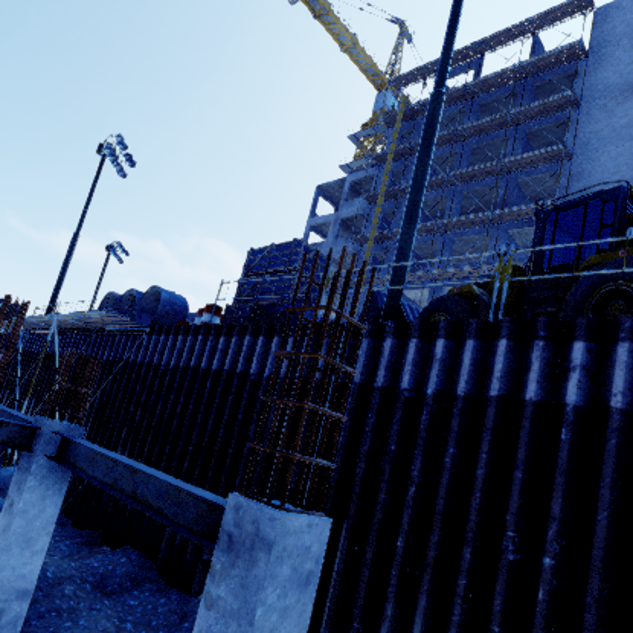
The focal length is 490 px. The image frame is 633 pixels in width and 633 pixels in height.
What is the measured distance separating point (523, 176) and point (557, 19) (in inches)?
491

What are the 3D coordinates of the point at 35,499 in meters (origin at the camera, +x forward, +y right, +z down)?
(6.59, -4.12, 2.69)

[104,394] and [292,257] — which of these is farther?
[104,394]

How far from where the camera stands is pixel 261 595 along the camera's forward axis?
3272 mm

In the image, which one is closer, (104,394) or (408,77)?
(104,394)

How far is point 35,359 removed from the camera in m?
21.3

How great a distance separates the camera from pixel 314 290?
1353 cm

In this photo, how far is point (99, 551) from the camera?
1150 cm

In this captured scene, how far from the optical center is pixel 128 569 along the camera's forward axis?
10.5 metres

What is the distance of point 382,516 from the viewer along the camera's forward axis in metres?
7.77

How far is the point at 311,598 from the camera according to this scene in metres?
3.65

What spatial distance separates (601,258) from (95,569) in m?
12.5

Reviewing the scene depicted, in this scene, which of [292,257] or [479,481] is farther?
[292,257]

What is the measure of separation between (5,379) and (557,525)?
25402 millimetres

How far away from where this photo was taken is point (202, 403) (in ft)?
39.7

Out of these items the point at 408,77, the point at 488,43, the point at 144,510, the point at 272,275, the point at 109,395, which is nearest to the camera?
the point at 144,510

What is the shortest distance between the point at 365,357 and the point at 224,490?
14.2 feet

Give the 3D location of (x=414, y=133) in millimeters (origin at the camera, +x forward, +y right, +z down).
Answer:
(45704, 8327, -15920)

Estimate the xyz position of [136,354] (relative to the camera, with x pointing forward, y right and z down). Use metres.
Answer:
(15.11, -5.82, 1.27)

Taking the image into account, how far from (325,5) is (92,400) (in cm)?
5853

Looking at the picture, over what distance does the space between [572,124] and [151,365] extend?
112 ft

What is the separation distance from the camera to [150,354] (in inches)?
569

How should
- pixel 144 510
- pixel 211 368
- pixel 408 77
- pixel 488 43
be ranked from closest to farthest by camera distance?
pixel 144 510, pixel 211 368, pixel 488 43, pixel 408 77
